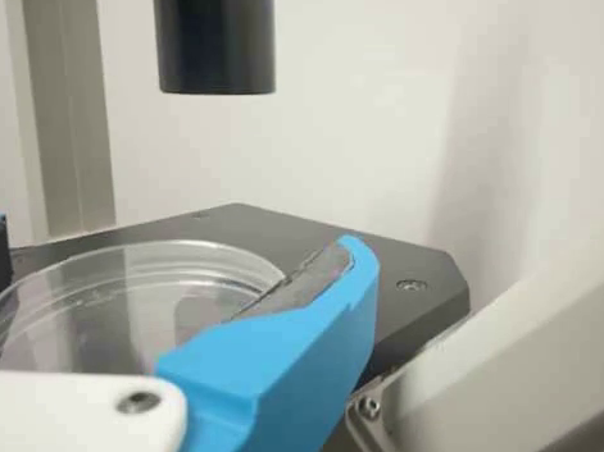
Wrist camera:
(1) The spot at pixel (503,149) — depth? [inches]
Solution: 15.0 inches.
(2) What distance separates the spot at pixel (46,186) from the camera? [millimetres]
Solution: 290 millimetres.
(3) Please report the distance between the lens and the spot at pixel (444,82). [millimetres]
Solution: 389 millimetres.
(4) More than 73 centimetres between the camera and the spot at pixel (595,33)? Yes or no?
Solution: No.
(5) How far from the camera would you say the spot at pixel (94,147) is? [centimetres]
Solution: 30.2 centimetres.
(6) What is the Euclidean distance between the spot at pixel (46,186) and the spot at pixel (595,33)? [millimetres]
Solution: 320 millimetres.
